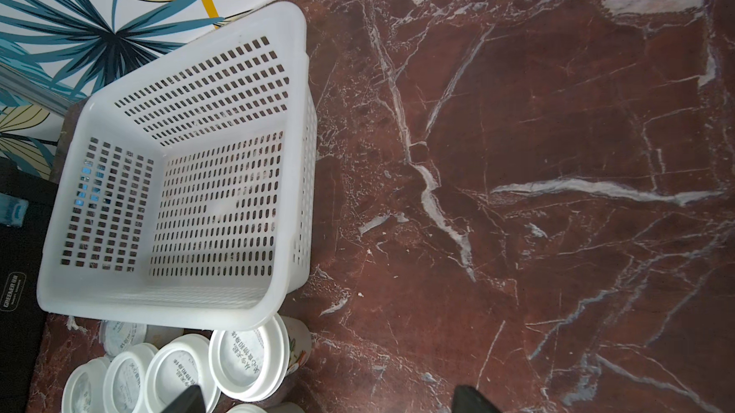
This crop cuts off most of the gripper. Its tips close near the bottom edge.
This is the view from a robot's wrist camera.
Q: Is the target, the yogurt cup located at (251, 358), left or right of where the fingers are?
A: left
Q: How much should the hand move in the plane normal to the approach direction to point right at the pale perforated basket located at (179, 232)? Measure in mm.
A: left by 209 millimetres and down by 80 millimetres
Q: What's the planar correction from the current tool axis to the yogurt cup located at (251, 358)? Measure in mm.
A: left by 64 millimetres and down by 98 millimetres
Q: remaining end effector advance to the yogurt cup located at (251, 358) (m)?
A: 0.105 metres
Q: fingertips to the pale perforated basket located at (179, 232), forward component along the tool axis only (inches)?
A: 11.5 inches
